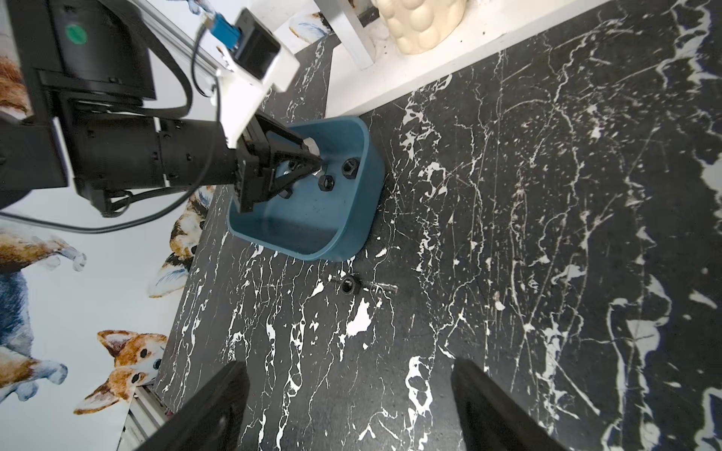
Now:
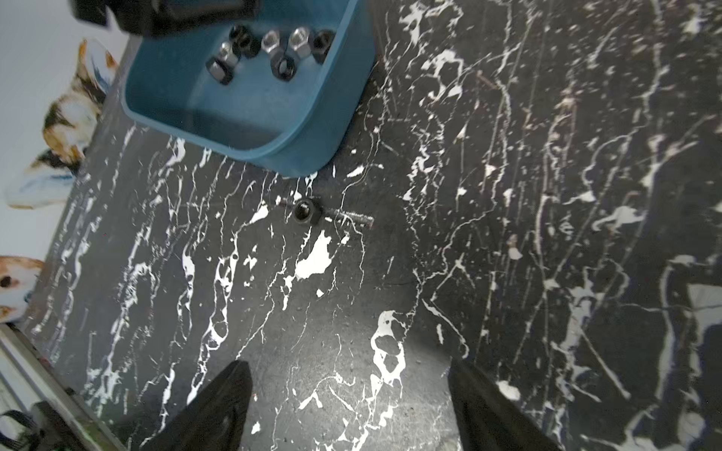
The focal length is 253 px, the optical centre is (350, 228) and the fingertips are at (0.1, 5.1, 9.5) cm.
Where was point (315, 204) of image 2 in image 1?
[355, 279]
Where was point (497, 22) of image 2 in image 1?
[465, 140]
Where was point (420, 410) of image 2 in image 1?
[447, 434]
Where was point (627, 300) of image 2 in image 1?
[585, 336]
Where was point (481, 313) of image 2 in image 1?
[481, 354]
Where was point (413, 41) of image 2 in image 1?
[410, 158]
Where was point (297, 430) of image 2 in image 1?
out of view
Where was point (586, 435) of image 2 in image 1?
[573, 447]
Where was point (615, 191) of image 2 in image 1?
[563, 254]
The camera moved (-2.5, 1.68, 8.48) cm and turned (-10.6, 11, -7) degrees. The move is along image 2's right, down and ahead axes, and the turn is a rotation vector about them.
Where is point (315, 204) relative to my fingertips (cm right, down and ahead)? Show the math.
Match in image 1: (355, 279)
Lens distortion: small, but non-square pixels can throw off triangulation
Depth: about 20.6 cm
Right of the camera: about -2.9 cm
Down from the camera: about -1.8 cm
From the fingertips = (right, down, depth) - fingertips = (-2.9, -1.8, 20.6) - (0.1, 5.1, 9.5) = (-3.0, -6.9, 11.1) cm
Between the fingers? no
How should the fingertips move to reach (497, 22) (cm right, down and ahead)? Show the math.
Match in image 1: (465, 140)
Lens distortion: small
Corrected for the turn = (465, 140) rotated by (10.6, -11, 7) degrees = (429, 104)
Disparity in y = 104 - 22 = 82 px
Pixels from centre = 104 - 228 = -124 px
Depth = (focal length * move down - pixels from centre * move ahead) / disparity = (253 * 1.68 - (-124) * 8.48) / 82 = (425.04 - (-1051.52)) / 82 = 1476.56 / 82 = 18.0 cm
Right of the camera: about 10.5 cm
Down from the camera: about -13.8 cm
From the fingertips = (right, down, depth) - fingertips = (10.5, -13.8, 18.0) - (0.1, 5.1, 9.5) = (10.4, -18.9, 8.5) cm
Between the fingers? no
